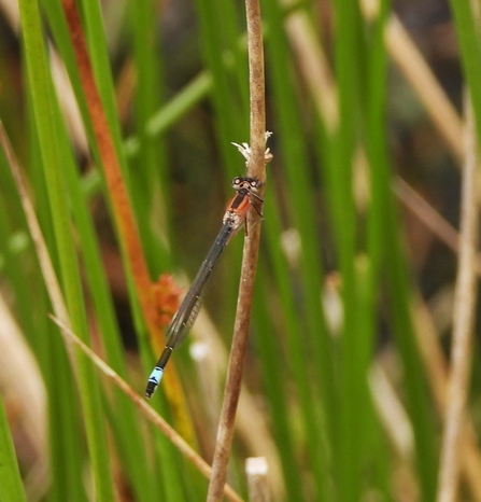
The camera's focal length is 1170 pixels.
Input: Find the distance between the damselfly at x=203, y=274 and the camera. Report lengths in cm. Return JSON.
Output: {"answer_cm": 15.0}
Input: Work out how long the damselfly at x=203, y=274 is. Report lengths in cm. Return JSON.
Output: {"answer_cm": 3.0}
